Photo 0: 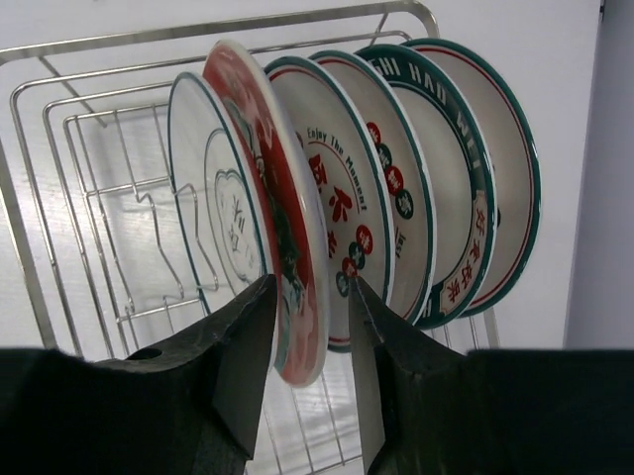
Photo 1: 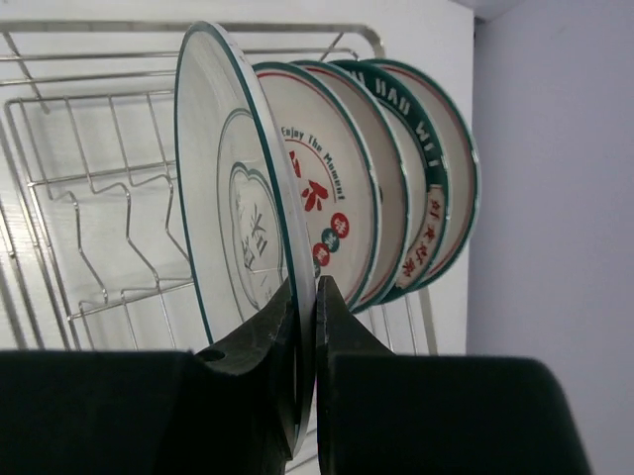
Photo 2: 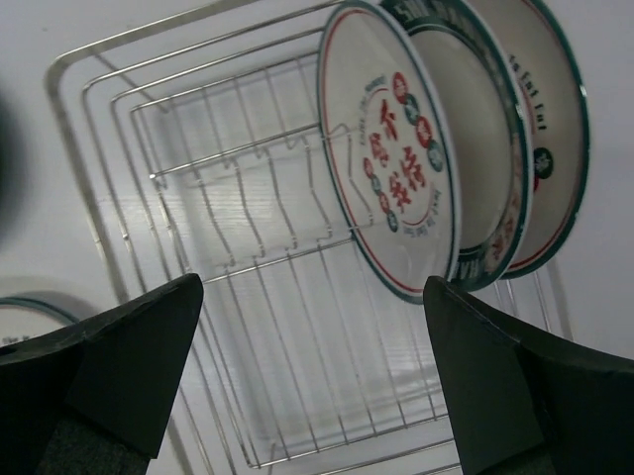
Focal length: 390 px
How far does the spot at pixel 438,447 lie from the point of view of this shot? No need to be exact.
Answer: 16 in
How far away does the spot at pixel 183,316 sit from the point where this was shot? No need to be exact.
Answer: 5 in
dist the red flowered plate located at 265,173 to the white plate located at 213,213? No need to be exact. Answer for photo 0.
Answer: 5 in
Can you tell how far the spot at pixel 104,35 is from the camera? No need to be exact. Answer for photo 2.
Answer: 14 in
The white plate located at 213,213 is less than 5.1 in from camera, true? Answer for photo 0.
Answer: no
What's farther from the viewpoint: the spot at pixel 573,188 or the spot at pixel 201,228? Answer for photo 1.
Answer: the spot at pixel 573,188
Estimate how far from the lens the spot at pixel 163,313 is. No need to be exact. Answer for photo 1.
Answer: 14 in
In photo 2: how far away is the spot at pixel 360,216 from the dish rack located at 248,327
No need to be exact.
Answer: 6 in
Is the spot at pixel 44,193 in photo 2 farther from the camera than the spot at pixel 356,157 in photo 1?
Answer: yes
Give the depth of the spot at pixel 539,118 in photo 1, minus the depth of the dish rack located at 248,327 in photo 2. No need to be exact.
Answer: 5 in
